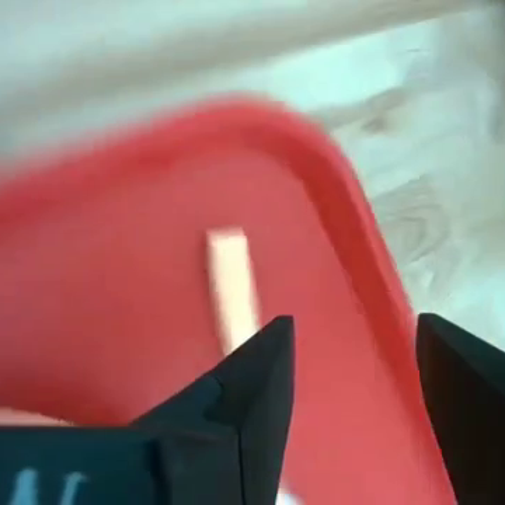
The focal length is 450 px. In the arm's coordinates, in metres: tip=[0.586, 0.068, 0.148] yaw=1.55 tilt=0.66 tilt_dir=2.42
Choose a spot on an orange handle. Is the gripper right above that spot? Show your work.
Orange handle: pixel (230, 286)
Where the gripper would land: (212, 320)
Error right in the image ≈ 0.009 m
Error up in the image ≈ 0.017 m
Image right, in the arm's axes = (cos(yaw), sin(yaw)) = (cos(1.55), sin(1.55)) = (0.021, 1.000)
Image up, in the arm's axes = (-sin(yaw), cos(yaw)) = (-1.000, 0.021)
Move = error right × image right + error up × image up = 0.009 × (0.021, 1.000) + 0.017 × (-1.000, 0.021) = (-0.017, 0.009) m
New position = tip + move = (0.586, 0.068) + (-0.017, 0.009) = (0.569, 0.077) m
Distance to move = √((-0.017)² + 0.009²) = 0.019 m
Lined up (within 0.02 m)? 0.019 < 0.02, so yes
